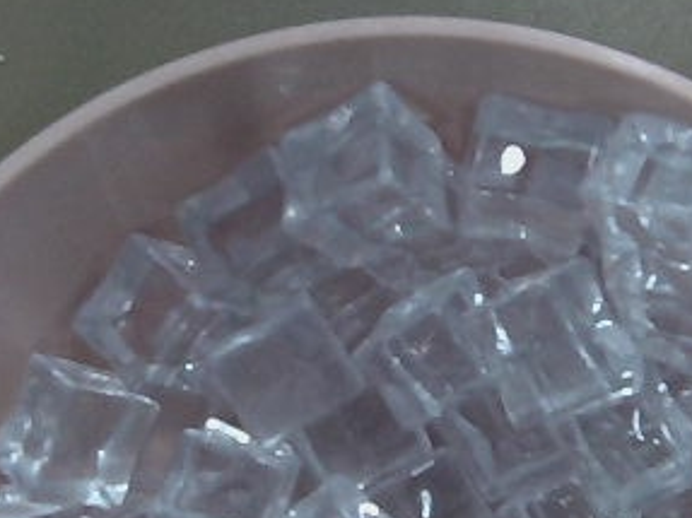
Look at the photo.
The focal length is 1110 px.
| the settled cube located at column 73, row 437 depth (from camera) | 8in |
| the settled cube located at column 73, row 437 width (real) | 1in |
